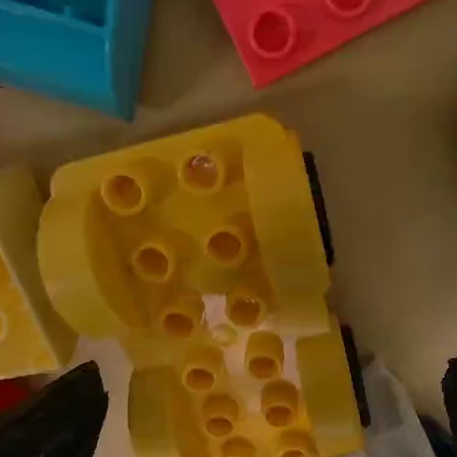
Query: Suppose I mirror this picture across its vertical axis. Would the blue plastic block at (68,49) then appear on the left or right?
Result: right
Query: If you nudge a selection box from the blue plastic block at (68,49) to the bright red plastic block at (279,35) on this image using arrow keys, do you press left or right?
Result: right
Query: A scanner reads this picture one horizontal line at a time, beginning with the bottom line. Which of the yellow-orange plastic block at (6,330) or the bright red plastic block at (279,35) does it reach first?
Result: the yellow-orange plastic block
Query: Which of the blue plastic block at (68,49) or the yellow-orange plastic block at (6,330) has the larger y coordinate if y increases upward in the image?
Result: the blue plastic block
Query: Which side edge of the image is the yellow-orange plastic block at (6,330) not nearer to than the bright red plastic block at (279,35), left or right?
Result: right
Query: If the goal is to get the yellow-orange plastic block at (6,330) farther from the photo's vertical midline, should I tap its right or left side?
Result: right
